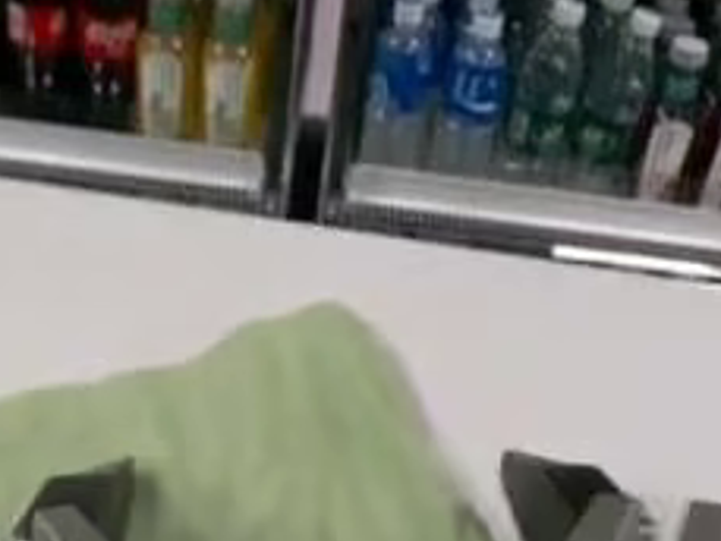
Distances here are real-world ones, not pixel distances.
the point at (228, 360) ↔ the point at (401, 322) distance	0.049 m
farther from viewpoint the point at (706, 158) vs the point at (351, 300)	The point at (706, 158)
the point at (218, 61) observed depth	1.115 m
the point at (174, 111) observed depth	1.136 m
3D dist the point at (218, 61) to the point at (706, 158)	0.541 m
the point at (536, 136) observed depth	1.149 m
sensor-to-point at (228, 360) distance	0.253 m
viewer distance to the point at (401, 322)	0.276 m
